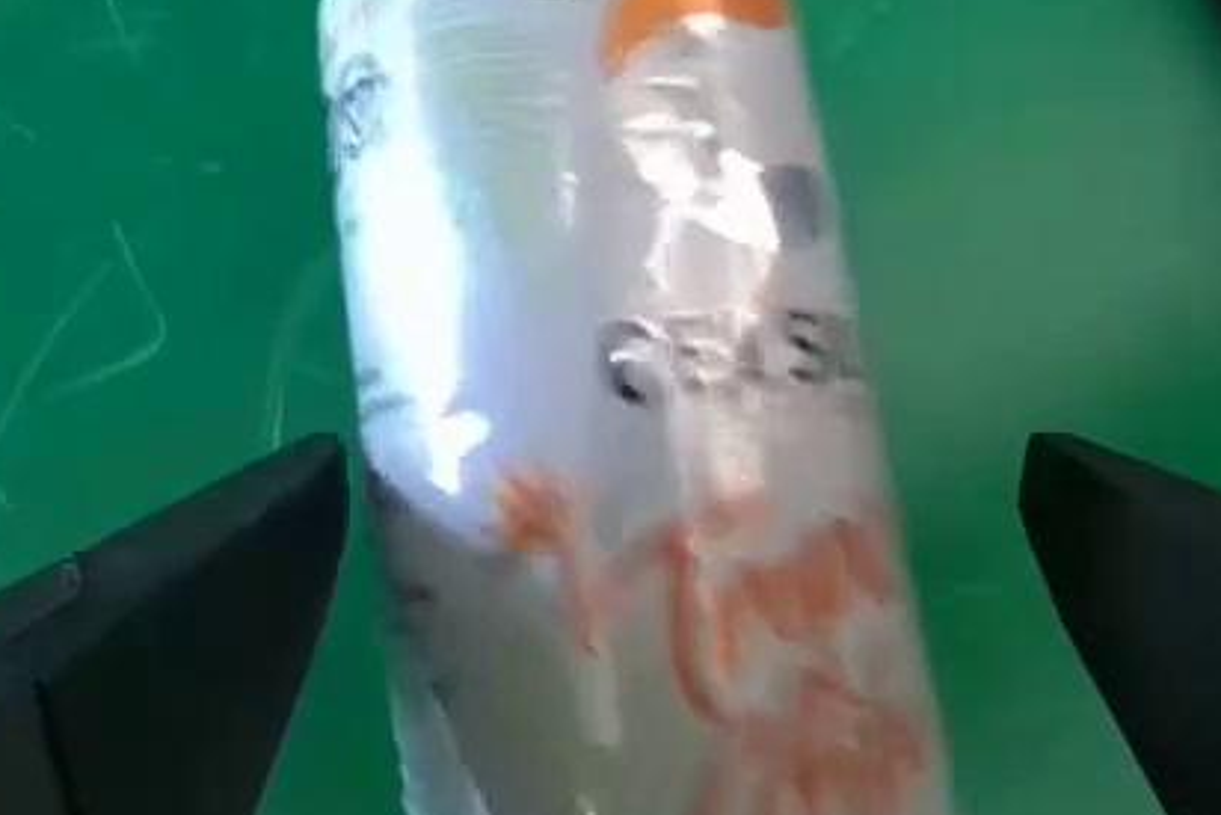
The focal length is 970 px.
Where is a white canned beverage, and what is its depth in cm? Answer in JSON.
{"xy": [665, 706], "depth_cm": 8.1}
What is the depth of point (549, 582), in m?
0.09
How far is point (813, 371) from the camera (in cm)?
9.1
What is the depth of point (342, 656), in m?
0.13
